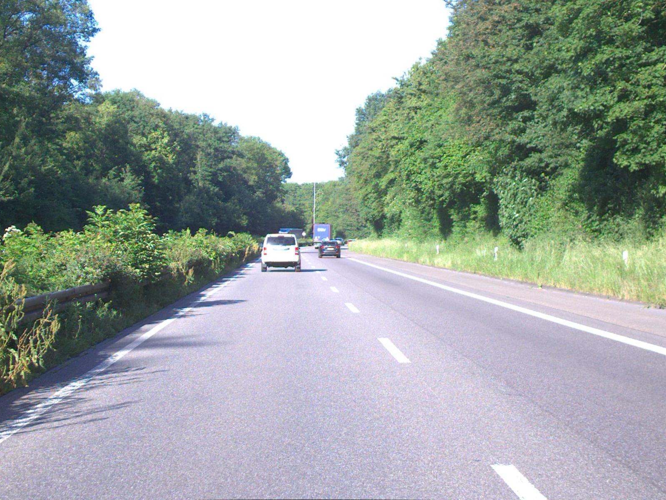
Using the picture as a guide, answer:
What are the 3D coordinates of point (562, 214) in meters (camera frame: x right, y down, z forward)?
(10.44, -1.59, 65.16)

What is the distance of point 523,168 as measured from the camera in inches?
2529

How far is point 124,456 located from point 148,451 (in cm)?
21

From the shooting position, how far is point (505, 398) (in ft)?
46.4

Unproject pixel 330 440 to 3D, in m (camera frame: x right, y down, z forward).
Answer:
(-0.02, 1.47, 11.15)

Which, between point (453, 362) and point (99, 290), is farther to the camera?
point (99, 290)

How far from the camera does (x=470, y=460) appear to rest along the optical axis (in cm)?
1018

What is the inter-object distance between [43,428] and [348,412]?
286cm

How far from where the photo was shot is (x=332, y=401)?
13.8 metres

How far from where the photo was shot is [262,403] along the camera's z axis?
13.6 metres

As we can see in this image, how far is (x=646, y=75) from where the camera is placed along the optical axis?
4223 cm

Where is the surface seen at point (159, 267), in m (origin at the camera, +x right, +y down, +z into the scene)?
(-3.56, 0.35, 29.20)

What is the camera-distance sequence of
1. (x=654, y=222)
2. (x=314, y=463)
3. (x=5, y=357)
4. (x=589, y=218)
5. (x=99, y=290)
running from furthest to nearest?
(x=589, y=218), (x=654, y=222), (x=99, y=290), (x=5, y=357), (x=314, y=463)

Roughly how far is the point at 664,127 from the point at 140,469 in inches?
1358

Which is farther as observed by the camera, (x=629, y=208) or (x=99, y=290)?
(x=629, y=208)

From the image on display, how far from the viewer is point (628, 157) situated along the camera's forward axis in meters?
52.2

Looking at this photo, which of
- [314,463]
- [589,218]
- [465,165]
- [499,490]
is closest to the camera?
[499,490]

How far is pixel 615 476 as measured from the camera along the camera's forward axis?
9592 millimetres

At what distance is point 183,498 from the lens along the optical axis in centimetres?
857

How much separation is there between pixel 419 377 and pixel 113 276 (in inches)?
352

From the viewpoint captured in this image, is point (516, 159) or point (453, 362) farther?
point (516, 159)

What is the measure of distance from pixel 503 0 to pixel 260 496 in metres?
65.6

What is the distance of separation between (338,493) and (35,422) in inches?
159
